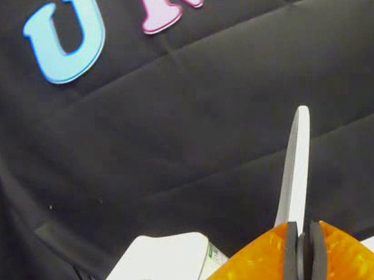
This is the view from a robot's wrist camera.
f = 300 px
Seen from the camera, of the spot at 236,3 and the spot at 149,178 the further one is the spot at 149,178.
The actual distance between the spot at 149,178 and the black cloth booth wall near 280,95 is close to 43.4 centimeters.
Between the spot at 75,205 and the black cloth booth wall near 280,95, the one that comes first in depth is the black cloth booth wall near 280,95.
In the comparison between the spot at 195,202 and the spot at 351,7, the closer to the camera is the spot at 351,7.
The real-world distance between the spot at 236,3 and the spot at 351,7 is approximately 27.6 centimeters.
As the crow flies, the spot at 104,141 to the spot at 195,202 is 31.4 centimeters.
Between the spot at 246,241 and the spot at 75,205, the distance is 58.2 centimeters.
The spot at 246,241 appears at a camera distance of 81.4 centimeters.
